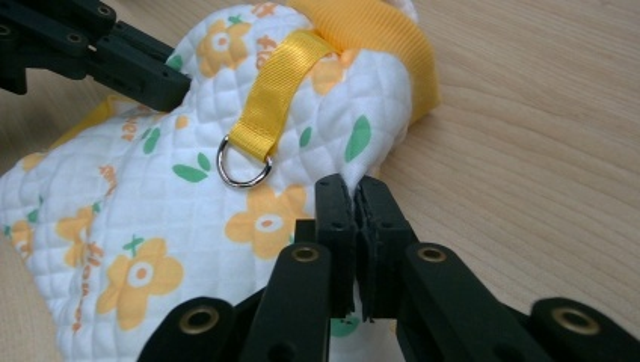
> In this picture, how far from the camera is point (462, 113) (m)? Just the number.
0.161
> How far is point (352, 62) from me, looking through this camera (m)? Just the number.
0.117
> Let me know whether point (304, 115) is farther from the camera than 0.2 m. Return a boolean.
false
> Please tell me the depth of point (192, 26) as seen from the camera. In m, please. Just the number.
0.248
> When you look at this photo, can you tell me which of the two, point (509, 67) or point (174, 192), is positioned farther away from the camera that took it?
point (509, 67)
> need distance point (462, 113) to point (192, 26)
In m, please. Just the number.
0.207
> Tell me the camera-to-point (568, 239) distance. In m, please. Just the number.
0.123
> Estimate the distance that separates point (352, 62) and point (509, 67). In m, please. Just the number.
0.104
